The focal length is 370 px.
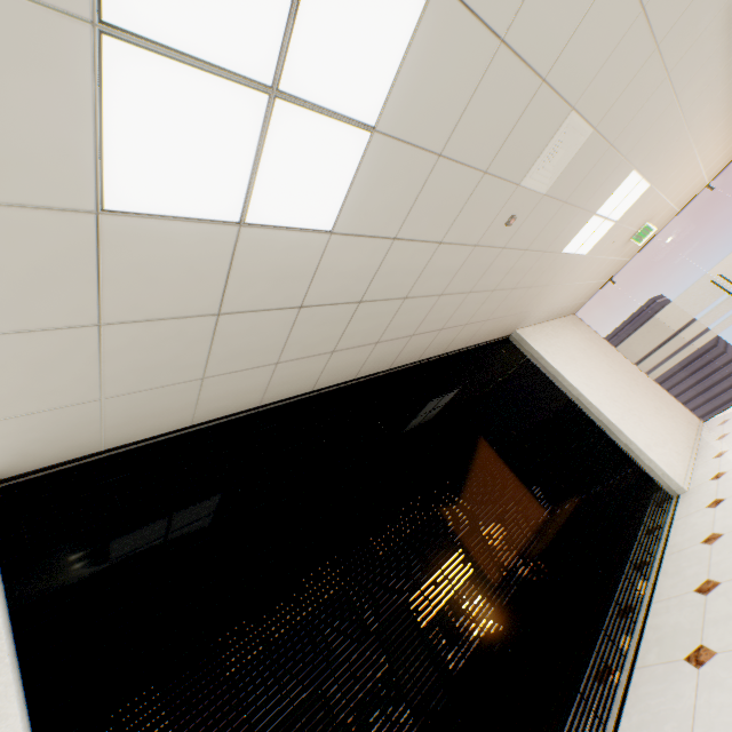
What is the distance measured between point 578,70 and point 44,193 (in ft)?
8.67

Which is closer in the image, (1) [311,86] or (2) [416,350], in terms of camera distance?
(1) [311,86]

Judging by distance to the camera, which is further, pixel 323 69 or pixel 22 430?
pixel 22 430

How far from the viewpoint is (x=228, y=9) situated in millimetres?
1020

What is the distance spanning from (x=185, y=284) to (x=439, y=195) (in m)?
1.51

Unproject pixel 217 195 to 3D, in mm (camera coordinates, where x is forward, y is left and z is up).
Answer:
(1393, 564, 651)

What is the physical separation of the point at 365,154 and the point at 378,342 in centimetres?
172

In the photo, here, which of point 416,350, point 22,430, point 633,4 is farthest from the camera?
point 416,350

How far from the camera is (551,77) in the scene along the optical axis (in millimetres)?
1990

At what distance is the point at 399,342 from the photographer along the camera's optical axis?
3482 millimetres

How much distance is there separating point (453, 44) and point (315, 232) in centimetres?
95

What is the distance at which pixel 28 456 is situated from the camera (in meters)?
1.81

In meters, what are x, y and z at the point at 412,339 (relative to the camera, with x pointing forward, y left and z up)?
(3.60, -0.46, 0.26)

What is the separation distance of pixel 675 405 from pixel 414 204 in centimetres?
734

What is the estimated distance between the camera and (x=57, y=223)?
1.16 m

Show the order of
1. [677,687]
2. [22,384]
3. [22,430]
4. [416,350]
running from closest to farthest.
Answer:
[22,384] → [22,430] → [677,687] → [416,350]

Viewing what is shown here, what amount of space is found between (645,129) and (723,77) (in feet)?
3.26

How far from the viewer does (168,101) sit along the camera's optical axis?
1.09 m

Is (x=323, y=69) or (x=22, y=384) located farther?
(x=22, y=384)

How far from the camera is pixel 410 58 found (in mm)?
1438

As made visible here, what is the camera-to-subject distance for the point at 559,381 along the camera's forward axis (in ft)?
18.1

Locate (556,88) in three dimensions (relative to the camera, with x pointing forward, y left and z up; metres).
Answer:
(2.08, -1.08, 1.58)

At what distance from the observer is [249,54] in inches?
44.3
